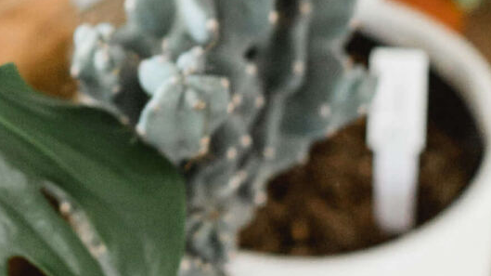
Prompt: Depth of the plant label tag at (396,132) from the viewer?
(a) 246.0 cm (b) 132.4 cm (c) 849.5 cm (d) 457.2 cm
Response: b

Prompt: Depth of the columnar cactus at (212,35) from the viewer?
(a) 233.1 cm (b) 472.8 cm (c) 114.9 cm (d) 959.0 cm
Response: c

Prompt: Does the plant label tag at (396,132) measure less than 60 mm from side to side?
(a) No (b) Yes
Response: b

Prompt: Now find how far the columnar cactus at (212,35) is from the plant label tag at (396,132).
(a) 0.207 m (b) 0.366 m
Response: a

